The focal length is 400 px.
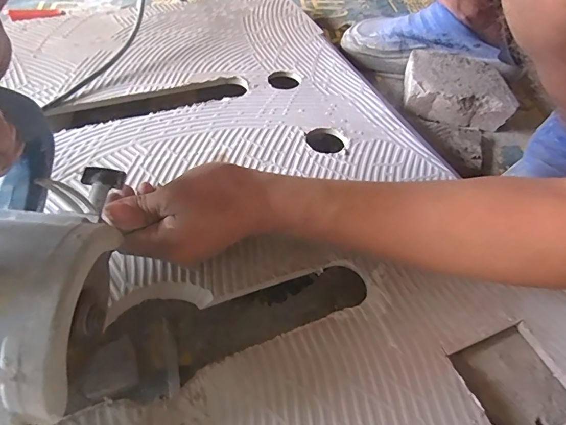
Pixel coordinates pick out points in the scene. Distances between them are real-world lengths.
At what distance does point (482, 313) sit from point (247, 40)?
48.4cm

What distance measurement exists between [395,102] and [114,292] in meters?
0.466

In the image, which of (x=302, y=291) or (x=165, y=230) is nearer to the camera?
(x=165, y=230)

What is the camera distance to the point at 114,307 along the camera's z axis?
30.9cm

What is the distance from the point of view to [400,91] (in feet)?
1.958

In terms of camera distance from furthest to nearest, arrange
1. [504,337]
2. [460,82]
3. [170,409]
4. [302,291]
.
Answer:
[460,82], [302,291], [504,337], [170,409]

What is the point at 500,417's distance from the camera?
10.91 inches

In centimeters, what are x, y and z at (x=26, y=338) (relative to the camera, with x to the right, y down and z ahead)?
(-12.7, 6.2, 19.6)

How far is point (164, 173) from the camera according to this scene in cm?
40.3

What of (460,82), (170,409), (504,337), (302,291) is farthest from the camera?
(460,82)

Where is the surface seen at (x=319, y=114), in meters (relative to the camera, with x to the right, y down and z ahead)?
(0.044, -0.118, 0.477)

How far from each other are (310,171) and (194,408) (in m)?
0.247

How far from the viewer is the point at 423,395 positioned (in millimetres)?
274

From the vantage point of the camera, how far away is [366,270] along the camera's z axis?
33.8cm

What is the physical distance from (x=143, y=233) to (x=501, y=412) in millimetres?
285

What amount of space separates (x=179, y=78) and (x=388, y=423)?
0.454 m

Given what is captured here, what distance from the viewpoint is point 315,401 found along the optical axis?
10.61 inches

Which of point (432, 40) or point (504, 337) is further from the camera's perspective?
point (432, 40)

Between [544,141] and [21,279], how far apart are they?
47.3cm

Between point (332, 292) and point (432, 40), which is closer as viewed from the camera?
point (332, 292)

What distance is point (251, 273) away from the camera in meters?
0.331

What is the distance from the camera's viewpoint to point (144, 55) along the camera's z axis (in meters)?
0.549

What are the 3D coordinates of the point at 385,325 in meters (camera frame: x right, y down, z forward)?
(0.080, 0.087, 0.308)
